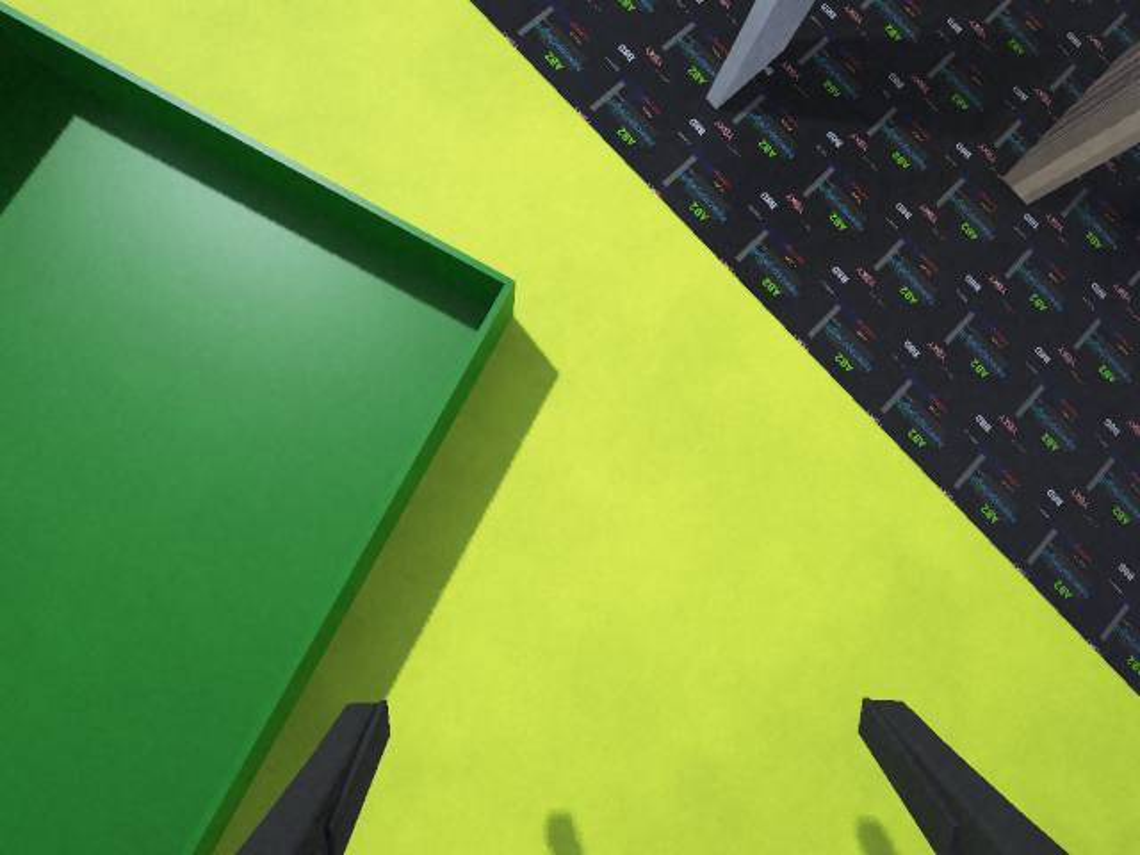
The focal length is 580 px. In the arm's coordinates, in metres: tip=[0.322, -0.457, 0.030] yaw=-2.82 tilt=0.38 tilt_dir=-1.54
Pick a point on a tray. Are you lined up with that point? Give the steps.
Tray: pixel (191, 440)
Going straight down, the gripper lands at: (568, 616)
Gap right in the image ~ -0.125 m
Gap up in the image ~ 0.059 m
Image right, in the arm's axes = (cos(yaw), sin(yaw)) = (cos(-2.82), sin(-2.82)) = (-0.949, -0.316)
Image up, in the arm's axes = (-sin(yaw), cos(yaw)) = (0.316, -0.949)
Move = gap right * image right + gap up * image up = -0.125 * (-0.949, -0.316) + 0.059 * (0.316, -0.949) = (0.137, -0.016) m
New position = tip + move = (0.322, -0.457) + (0.137, -0.016) = (0.459, -0.473) m
Length of the move = sqrt(0.137**2 + (-0.016)**2) = 0.138 m
Lined up (within 0.02 m)? 0.138 >= 0.02, so no
